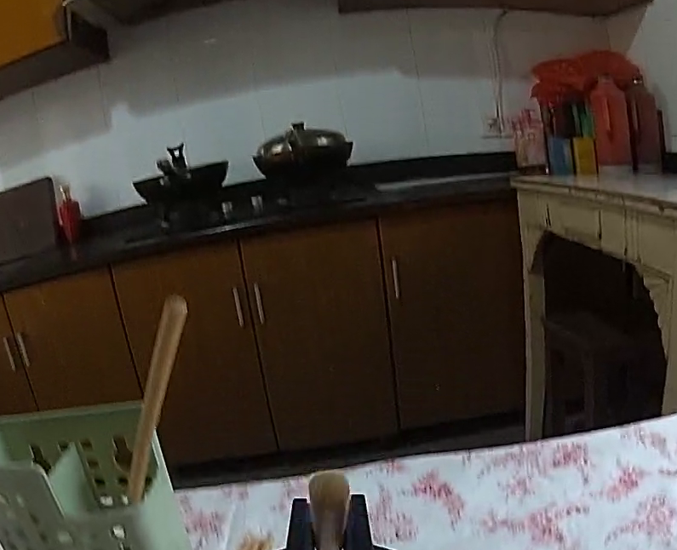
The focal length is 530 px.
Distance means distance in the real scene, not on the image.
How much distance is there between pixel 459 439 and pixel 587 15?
183.4 cm

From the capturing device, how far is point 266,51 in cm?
186.8

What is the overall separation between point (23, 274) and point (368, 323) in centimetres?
107.4

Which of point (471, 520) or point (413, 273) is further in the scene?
point (413, 273)

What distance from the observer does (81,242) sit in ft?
5.854

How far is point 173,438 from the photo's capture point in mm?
1533

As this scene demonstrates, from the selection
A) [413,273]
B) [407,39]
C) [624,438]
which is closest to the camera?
[624,438]

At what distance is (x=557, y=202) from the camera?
3.732 ft

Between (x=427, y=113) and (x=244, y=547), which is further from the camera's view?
(x=427, y=113)

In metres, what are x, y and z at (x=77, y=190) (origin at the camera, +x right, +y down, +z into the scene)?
(-1.023, -0.378, 1.904)

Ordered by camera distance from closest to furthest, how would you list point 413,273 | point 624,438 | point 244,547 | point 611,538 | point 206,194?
point 611,538 < point 244,547 < point 624,438 < point 413,273 < point 206,194

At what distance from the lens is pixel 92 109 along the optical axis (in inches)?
73.08

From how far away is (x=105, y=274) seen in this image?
1.409 metres

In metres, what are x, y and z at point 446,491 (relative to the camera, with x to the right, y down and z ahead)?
(0.091, 0.176, 0.400)

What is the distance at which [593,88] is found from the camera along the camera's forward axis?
1.658 m

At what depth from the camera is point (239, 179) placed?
194.8 cm

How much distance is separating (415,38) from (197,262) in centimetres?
121.6

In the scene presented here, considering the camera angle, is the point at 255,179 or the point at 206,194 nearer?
the point at 206,194

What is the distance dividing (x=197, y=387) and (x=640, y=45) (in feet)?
6.832

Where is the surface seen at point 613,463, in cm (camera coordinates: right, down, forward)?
(24.7, 15.6, 40.0)

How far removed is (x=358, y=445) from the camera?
1599mm

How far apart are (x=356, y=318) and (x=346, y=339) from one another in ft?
0.221

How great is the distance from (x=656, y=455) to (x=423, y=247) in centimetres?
109.4
